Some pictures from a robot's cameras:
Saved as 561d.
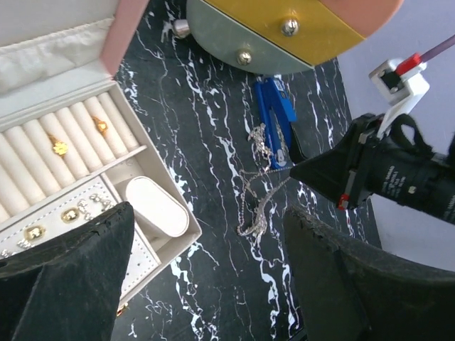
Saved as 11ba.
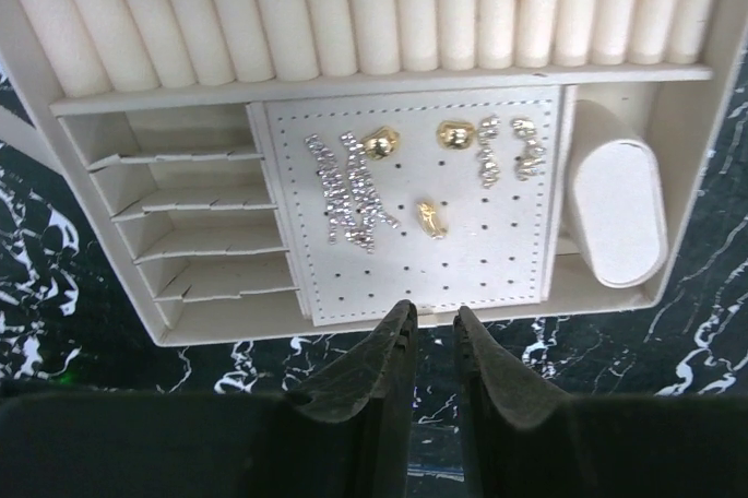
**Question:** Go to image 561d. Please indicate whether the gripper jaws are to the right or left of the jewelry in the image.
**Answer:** Right

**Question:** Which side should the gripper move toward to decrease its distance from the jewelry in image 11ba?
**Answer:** Right

